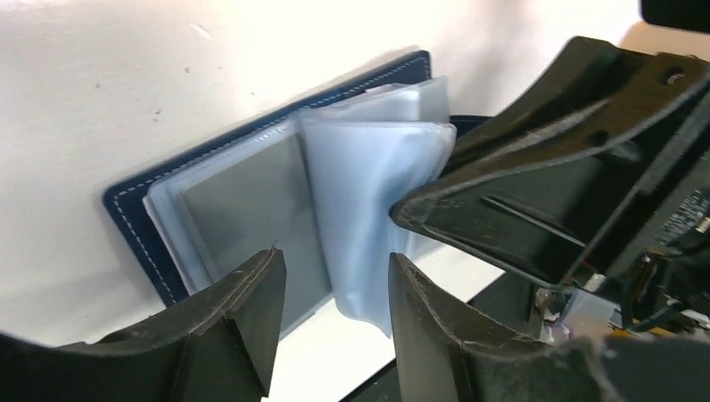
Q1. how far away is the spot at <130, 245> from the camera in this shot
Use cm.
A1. 14.4

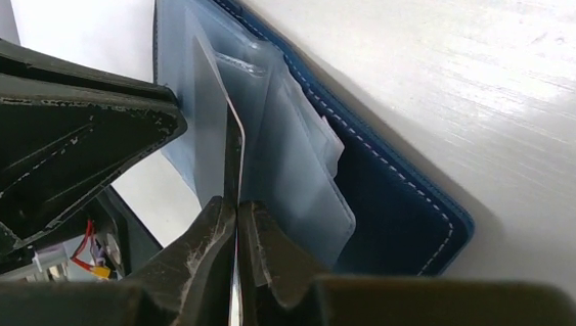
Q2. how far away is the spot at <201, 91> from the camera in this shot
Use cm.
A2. 15.7

